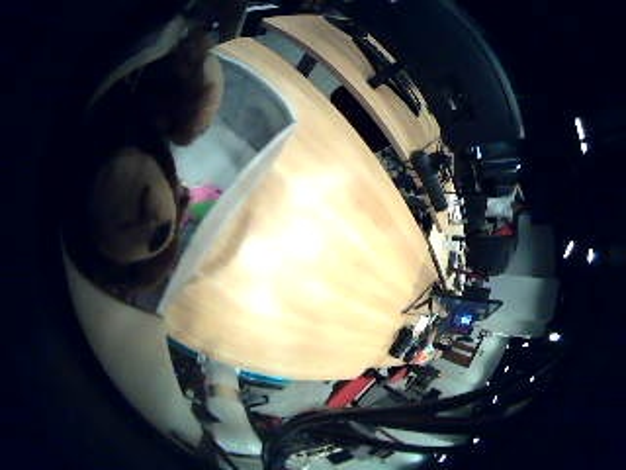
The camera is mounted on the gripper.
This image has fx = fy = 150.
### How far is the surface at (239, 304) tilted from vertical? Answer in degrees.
90

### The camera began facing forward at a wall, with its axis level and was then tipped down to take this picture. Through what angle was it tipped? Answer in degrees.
65

